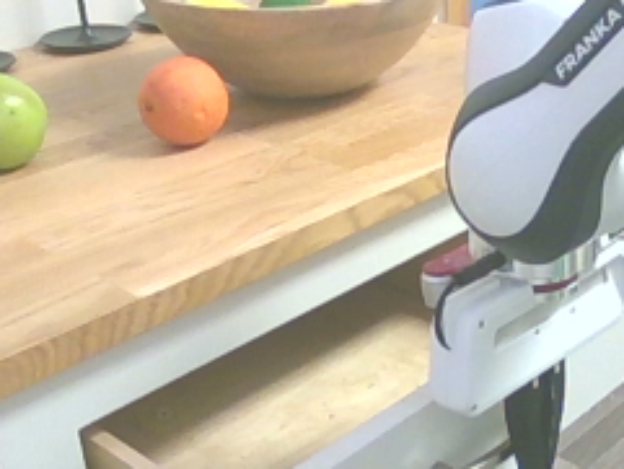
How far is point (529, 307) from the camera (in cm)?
68.2
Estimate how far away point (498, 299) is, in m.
0.65
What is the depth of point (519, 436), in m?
0.74
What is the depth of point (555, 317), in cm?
70.4
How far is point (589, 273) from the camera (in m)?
0.73
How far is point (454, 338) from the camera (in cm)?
63.8
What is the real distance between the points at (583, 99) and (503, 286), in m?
0.20
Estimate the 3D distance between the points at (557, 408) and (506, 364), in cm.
9.5
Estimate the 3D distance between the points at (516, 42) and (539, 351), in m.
0.21
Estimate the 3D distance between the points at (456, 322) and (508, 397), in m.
0.11
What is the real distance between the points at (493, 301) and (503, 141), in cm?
15.6
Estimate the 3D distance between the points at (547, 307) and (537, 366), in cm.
4.2
